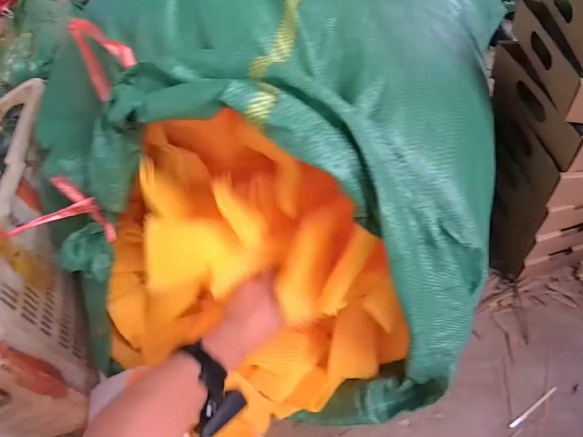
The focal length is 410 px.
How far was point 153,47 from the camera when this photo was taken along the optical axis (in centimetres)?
34.7

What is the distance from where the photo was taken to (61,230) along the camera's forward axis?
0.62 m

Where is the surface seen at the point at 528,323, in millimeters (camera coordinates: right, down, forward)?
(398, 161, 577)

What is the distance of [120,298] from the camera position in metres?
0.53

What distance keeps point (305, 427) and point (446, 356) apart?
266 mm

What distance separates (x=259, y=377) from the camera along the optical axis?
0.53 m

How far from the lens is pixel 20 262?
1.608 ft

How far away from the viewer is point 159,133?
0.50 meters

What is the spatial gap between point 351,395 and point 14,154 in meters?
0.63

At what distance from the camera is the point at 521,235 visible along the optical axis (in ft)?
1.84

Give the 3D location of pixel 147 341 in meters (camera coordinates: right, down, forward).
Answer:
(-0.210, 0.169, 0.537)

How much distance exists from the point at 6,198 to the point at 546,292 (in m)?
0.87

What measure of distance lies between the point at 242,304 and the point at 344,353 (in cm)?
15.7

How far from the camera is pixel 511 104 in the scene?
51.9 cm

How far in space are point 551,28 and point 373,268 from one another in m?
0.41

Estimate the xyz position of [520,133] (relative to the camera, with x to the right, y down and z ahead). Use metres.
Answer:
(0.324, -0.138, 0.510)

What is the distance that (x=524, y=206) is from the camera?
1.762ft
